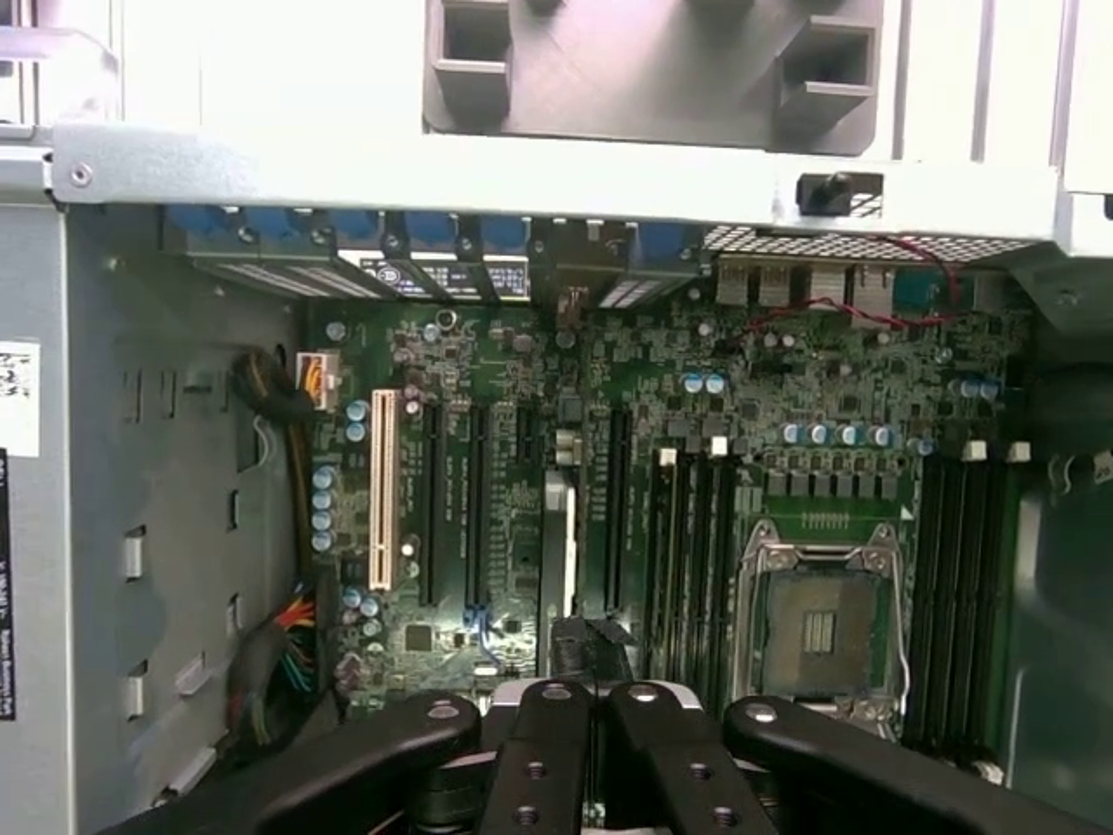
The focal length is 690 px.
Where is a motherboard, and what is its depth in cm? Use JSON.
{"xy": [689, 468], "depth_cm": 30.0}
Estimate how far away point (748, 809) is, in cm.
7.5
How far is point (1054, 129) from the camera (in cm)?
32.3
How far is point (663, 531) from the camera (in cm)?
30.2
